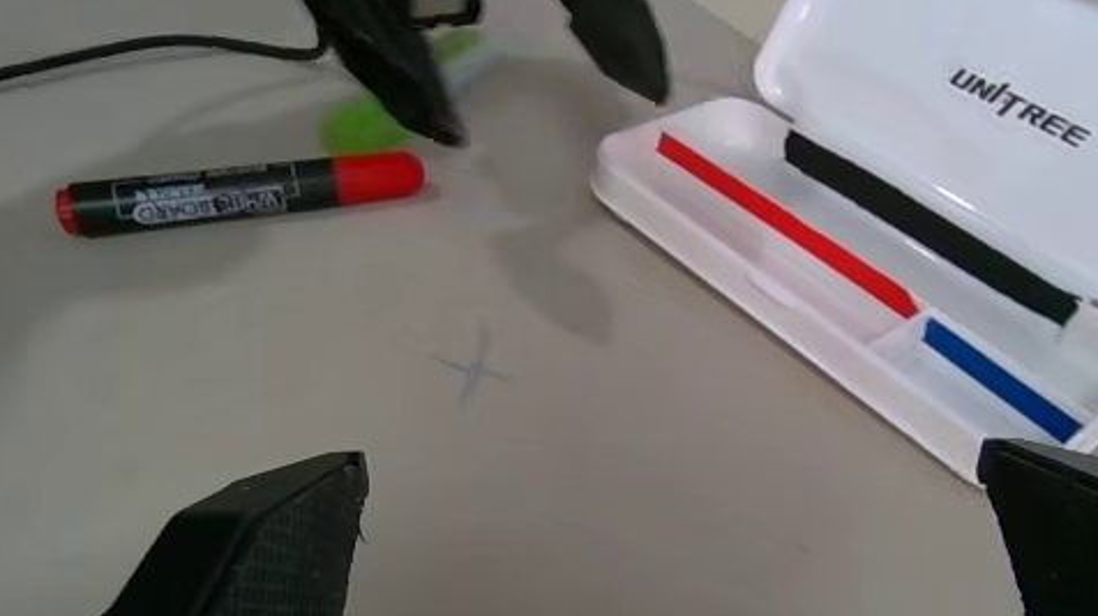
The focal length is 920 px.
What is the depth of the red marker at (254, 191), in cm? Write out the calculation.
True size ≈ 12.0 cm
Edges: (56, 213), (423, 173)
Apparent size = √((423 − 56)² + (213 − 173)²) = 369 px
Depth = focal length × true size / apparent size = 920 × 12.0 / 369 = 29.9 cm
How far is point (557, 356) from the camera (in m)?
0.29
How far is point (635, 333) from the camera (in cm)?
30.0
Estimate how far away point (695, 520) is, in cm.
24.8
